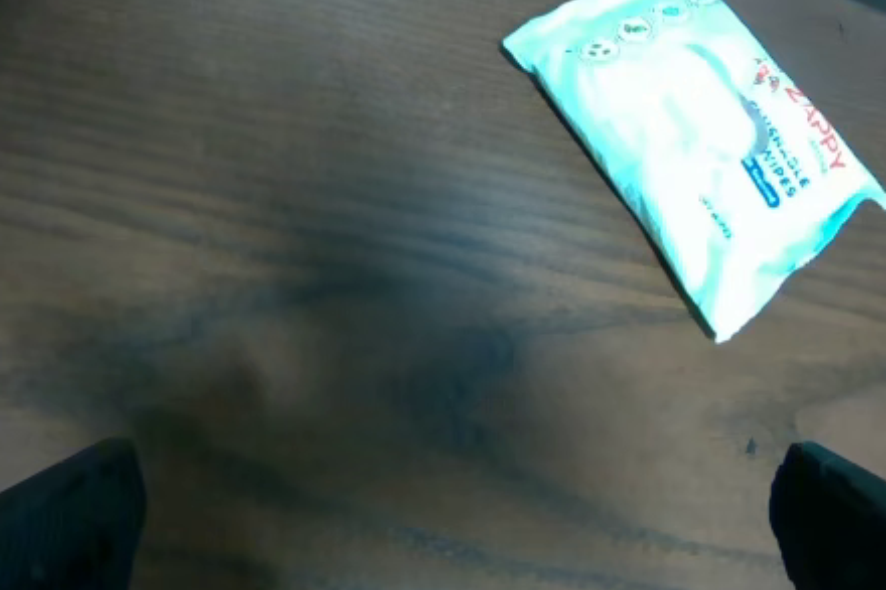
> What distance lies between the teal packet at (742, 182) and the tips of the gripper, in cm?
15.1 cm
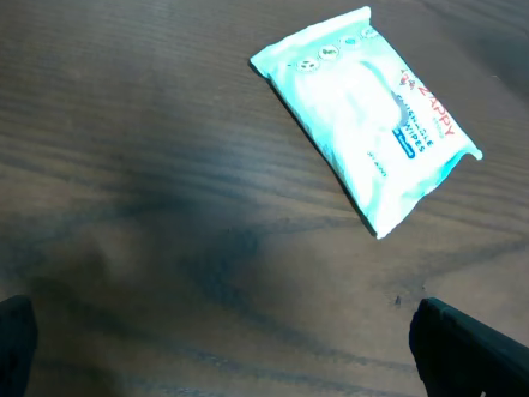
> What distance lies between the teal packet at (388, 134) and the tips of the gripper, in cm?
15.2 cm
